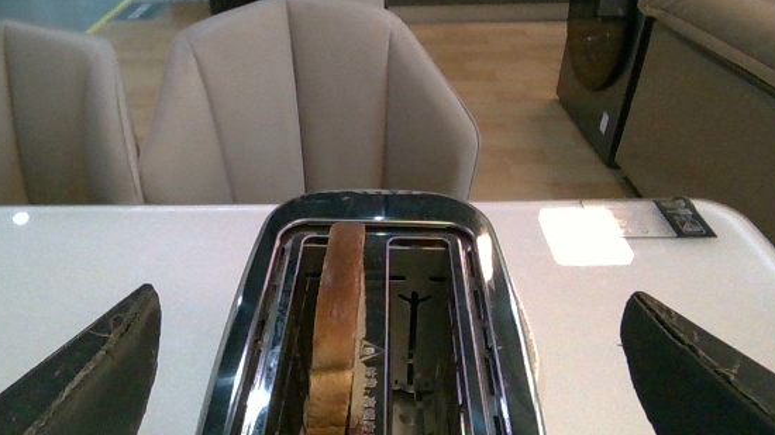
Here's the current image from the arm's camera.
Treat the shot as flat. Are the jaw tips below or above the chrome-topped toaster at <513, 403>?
The jaw tips appear above the chrome-topped toaster at <513, 403> in the shot.
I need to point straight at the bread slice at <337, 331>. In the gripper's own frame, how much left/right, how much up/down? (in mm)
Move 11 millimeters to the left and 109 millimeters down.
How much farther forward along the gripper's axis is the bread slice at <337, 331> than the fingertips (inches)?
Roughly 4.1 inches.
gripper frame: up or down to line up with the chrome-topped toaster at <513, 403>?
It's down in the gripper's frame.
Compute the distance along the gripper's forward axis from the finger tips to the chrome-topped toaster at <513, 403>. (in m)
The chrome-topped toaster at <513, 403>: 0.090 meters.
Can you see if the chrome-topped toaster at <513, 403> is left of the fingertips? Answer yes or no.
No.
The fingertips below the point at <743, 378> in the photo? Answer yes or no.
No.
